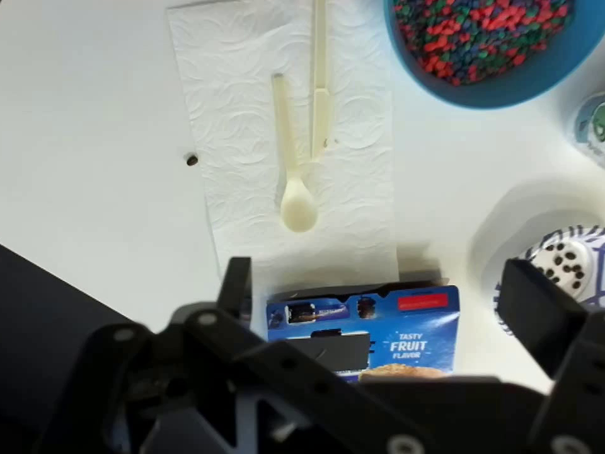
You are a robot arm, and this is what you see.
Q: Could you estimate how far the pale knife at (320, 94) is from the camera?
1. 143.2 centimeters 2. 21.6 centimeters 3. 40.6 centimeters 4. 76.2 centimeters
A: 3.
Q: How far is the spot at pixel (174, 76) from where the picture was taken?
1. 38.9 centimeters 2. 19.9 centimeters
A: 1.
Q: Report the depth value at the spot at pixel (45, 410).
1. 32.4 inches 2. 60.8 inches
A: 1.
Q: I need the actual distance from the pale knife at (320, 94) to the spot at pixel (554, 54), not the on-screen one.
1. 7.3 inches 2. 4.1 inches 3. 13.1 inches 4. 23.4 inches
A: 1.
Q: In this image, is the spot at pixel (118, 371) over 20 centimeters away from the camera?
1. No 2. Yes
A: 1.
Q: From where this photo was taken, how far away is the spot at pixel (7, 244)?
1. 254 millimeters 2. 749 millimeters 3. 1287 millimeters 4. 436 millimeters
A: 4.
